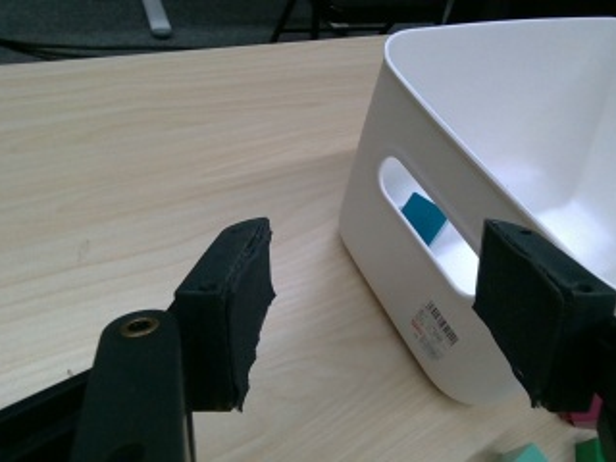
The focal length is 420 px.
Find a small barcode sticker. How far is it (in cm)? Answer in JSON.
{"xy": [436, 335], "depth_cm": 22.8}
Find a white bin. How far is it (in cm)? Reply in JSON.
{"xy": [501, 135], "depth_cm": 35.9}
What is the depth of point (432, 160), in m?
0.189
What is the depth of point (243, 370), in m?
0.080
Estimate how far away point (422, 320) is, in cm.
23.5
